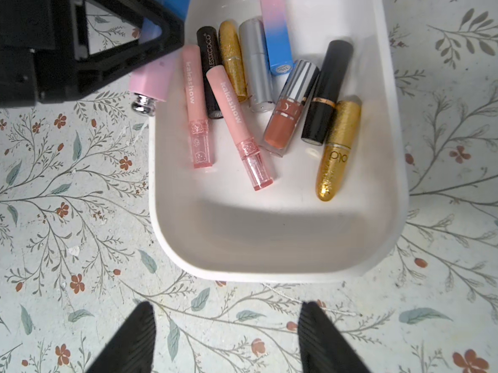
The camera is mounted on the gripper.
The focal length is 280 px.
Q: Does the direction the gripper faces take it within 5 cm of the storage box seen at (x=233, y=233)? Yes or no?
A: No
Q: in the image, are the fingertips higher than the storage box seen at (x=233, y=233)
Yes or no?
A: No.
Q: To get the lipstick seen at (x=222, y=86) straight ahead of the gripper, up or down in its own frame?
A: Up.
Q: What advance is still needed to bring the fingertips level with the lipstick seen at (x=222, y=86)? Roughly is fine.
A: Roughly 18 cm.
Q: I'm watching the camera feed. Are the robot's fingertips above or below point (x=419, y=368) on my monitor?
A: Above.
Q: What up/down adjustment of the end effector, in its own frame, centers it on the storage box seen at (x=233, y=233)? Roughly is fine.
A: 8 cm down.
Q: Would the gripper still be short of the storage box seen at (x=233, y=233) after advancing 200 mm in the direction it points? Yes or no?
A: No
